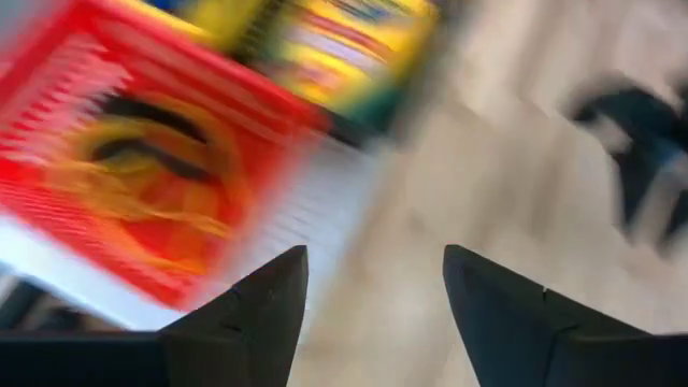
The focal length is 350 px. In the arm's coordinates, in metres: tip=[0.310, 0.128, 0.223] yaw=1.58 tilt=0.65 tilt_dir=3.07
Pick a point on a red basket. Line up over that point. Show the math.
Red basket: at (101, 53)
Spot straight below the gripper: (342, 290)
Error right in the image ≈ -0.146 m
Error up in the image ≈ 0.120 m
Image right, in the arm's axes = (cos(yaw), sin(yaw)) = (cos(1.58), sin(1.58)) = (-0.009, 1.000)
Image up, in the arm's axes = (-sin(yaw), cos(yaw)) = (-1.000, -0.009)
Move = error right × image right + error up × image up = -0.146 × (-0.009, 1.000) + 0.120 × (-1.000, -0.009) = (-0.119, -0.147) m
New position = tip + move = (0.310, 0.128) + (-0.119, -0.147) = (0.191, -0.019) m
Length of the move = √((-0.119)² + (-0.147)²) = 0.189 m
Already lined up (within 0.02 m)? 0.189 ≥ 0.02, so no
